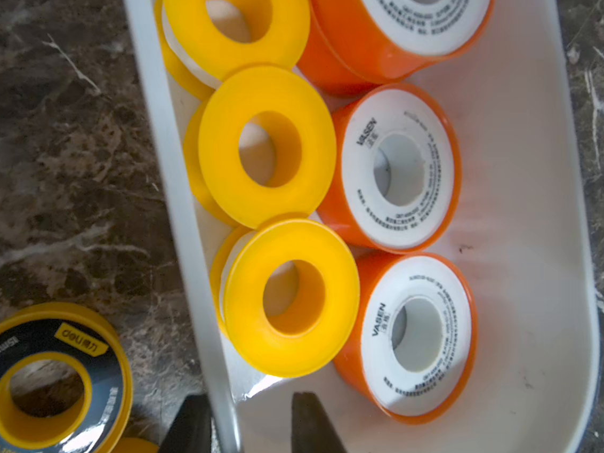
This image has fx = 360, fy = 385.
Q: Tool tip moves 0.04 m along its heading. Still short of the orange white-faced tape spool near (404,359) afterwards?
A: Yes.
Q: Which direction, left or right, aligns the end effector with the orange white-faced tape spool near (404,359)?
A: Right.
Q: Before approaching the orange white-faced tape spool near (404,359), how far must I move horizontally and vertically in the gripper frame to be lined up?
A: Right: 0.072 m / down: 0.046 m.
